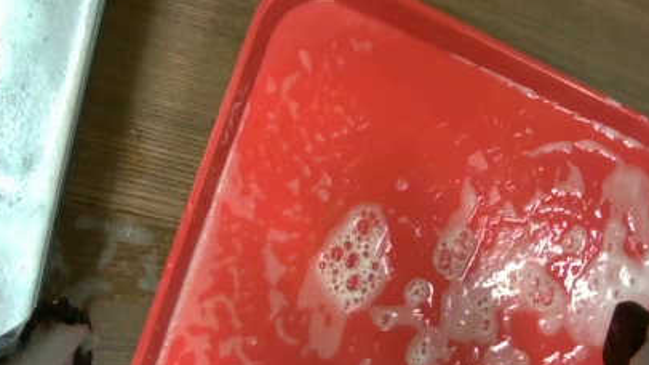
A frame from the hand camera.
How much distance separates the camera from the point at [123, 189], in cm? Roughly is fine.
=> about 26 cm
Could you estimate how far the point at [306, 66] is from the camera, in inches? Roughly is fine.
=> about 11 in
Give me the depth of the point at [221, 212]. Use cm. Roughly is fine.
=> about 27 cm
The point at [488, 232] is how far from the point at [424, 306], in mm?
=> about 61 mm
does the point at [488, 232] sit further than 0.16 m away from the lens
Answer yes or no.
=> yes
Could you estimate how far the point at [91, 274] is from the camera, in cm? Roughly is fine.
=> about 26 cm
